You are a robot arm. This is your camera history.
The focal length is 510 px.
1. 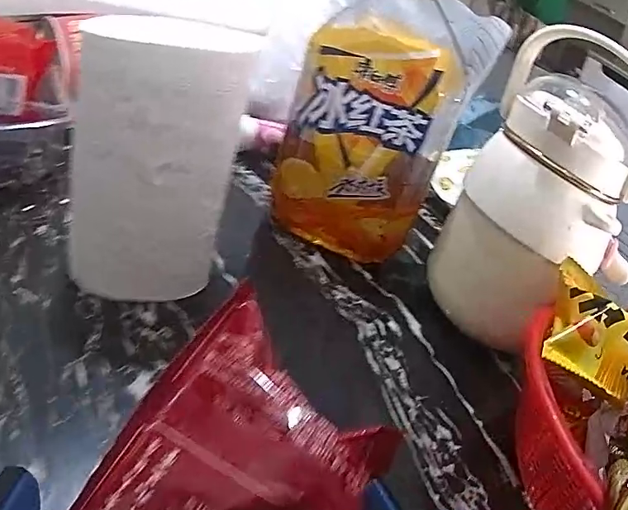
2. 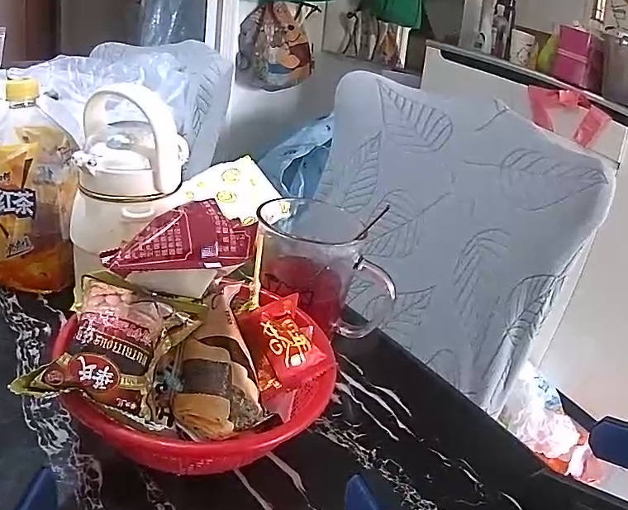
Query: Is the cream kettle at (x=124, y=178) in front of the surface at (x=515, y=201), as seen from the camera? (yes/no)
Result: yes
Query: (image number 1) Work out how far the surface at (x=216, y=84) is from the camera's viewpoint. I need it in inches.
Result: 7.6
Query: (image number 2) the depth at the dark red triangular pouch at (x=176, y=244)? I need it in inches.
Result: 10.3
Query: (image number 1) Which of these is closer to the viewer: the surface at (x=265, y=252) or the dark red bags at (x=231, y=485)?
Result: dark red bags at (x=231, y=485)
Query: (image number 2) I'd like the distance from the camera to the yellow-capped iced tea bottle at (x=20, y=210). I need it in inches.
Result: 15.1
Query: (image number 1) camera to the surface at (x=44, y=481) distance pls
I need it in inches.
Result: 5.9
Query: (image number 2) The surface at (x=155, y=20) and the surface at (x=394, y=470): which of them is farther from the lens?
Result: surface at (x=155, y=20)
